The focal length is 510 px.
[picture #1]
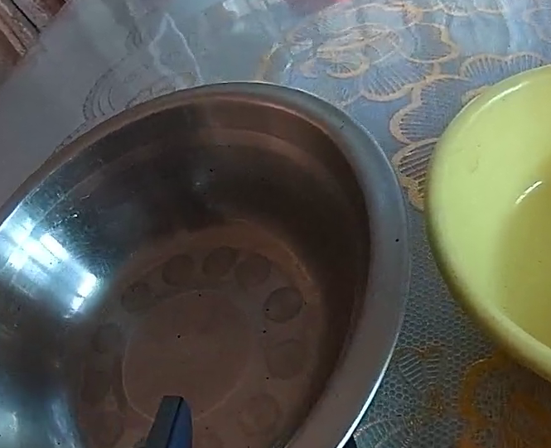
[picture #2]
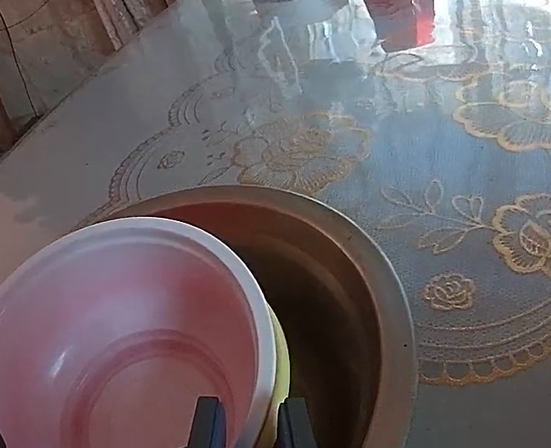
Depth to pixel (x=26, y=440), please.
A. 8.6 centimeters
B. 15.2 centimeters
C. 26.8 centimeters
B

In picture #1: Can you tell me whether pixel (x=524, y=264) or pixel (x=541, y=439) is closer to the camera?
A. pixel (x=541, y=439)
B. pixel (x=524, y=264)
A

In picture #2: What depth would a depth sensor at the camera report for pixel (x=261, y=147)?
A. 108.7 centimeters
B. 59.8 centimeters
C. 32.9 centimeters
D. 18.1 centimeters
C

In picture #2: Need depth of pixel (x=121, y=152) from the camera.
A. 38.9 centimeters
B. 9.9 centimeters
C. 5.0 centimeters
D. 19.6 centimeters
A

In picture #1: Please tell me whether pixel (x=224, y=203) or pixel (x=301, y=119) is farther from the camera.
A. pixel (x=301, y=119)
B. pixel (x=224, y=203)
B

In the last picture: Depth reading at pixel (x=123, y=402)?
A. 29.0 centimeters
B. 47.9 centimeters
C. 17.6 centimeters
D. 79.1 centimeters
C

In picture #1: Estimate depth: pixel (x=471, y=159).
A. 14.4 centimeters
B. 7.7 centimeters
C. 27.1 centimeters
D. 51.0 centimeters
A

